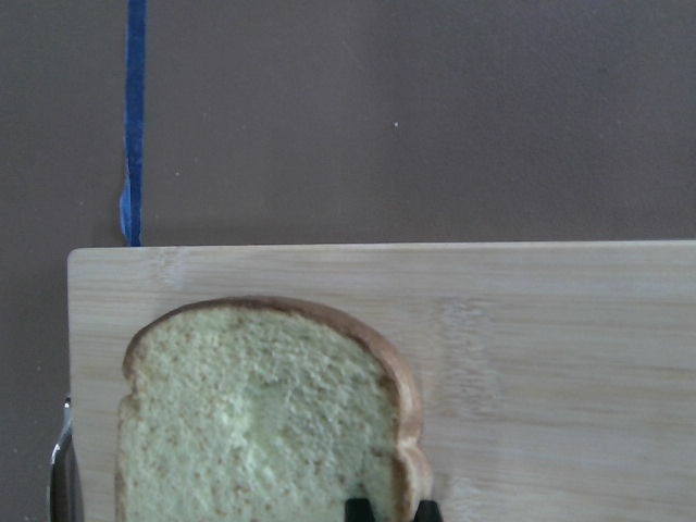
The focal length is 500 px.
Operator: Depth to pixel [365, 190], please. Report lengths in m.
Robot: ~0.187 metres
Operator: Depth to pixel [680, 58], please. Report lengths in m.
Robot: ~0.154 metres
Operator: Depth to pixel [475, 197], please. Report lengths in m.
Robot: ~0.174 metres
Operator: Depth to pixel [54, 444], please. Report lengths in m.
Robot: ~0.237 metres
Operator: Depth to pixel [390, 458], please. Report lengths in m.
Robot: ~0.138 metres
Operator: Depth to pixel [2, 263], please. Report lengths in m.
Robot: ~0.246 metres
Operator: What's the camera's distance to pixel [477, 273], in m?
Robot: ~0.159 metres
